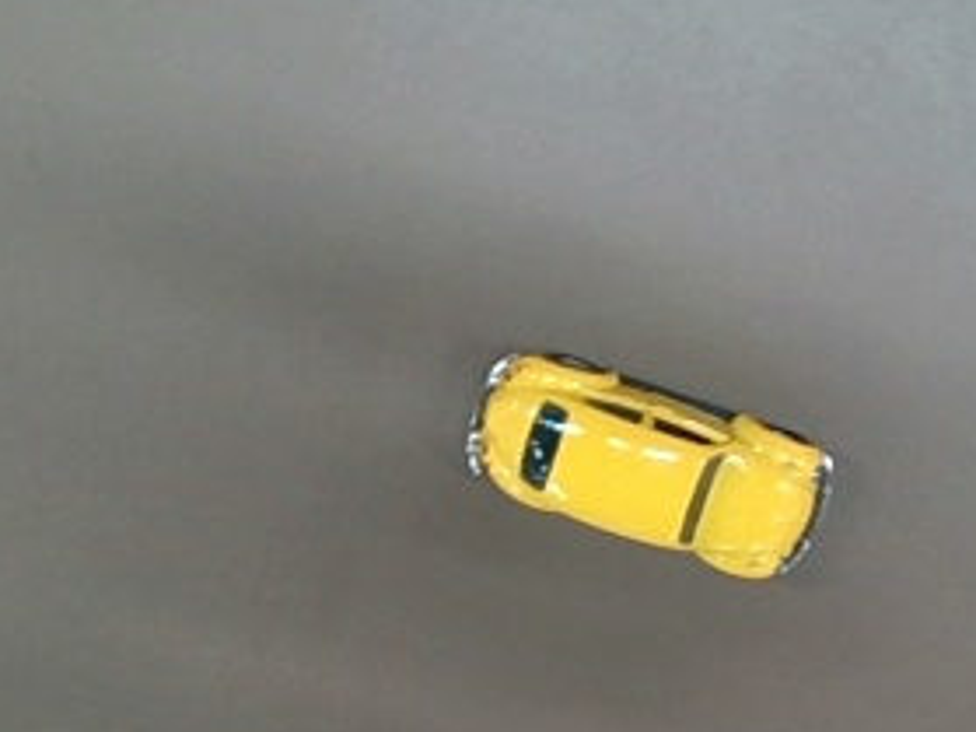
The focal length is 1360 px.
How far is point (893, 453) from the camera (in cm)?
43.0
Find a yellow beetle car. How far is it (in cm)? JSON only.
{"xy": [652, 467], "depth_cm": 39.7}
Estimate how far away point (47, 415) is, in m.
0.433
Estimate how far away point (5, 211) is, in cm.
41.5
